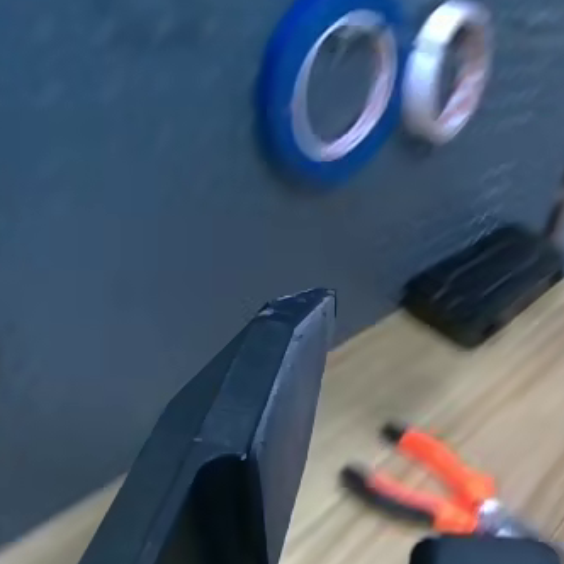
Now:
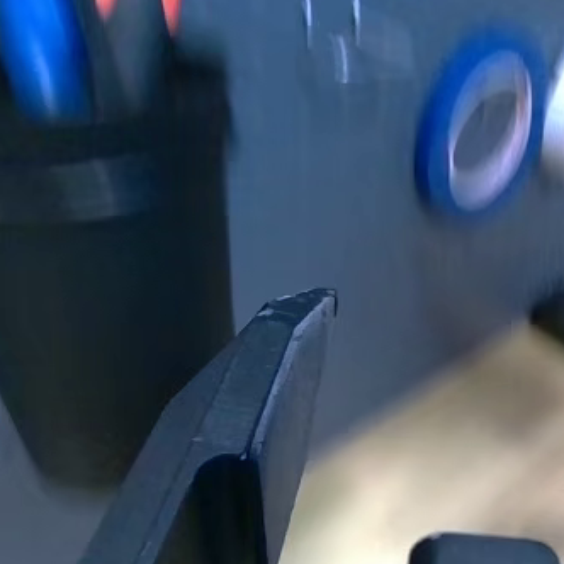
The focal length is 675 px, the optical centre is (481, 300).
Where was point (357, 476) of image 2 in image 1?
hidden
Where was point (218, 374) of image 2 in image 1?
on the gripper
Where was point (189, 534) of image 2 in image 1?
on the gripper
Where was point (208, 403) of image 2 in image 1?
on the gripper
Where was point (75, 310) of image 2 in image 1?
out of view
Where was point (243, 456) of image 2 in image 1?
on the gripper
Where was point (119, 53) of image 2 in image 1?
out of view
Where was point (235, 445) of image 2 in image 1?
on the gripper
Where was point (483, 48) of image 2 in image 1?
out of view
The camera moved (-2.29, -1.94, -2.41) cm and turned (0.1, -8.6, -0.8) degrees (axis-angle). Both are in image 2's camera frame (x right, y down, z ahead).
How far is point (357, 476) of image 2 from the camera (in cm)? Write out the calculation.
Same point in image 1: hidden, so can't triangulate
Depth by eye ~ 46.1 cm
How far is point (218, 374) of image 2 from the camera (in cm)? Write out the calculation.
Same point in image 1: it moves with the camera, so can't triangulate
Depth by eye ~ 9.3 cm
